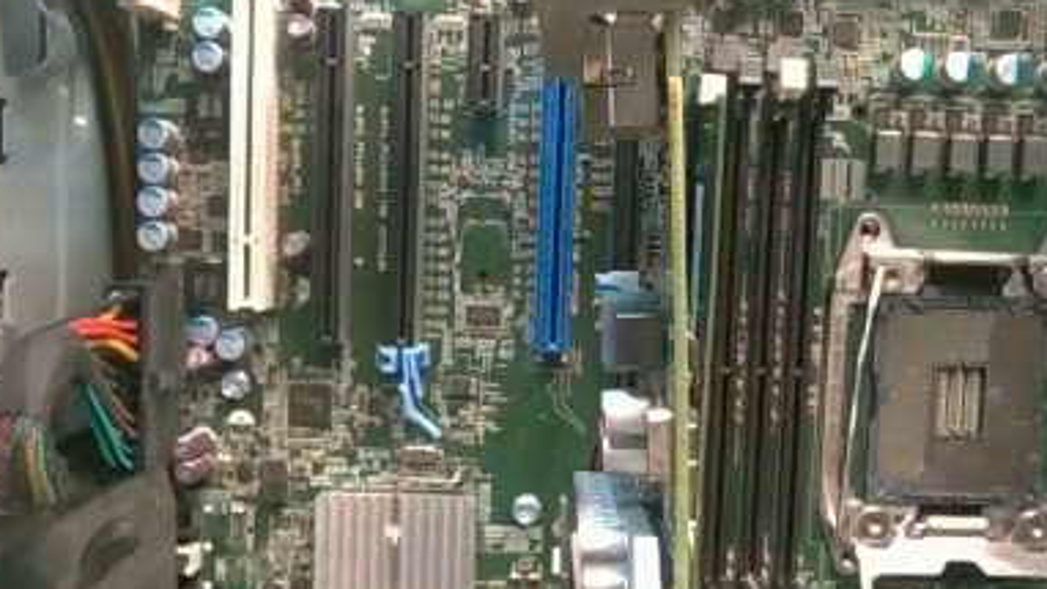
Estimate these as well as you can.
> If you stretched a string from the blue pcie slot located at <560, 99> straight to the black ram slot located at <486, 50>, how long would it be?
0.024 meters
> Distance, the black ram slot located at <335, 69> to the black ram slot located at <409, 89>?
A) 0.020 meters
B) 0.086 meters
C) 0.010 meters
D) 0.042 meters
A
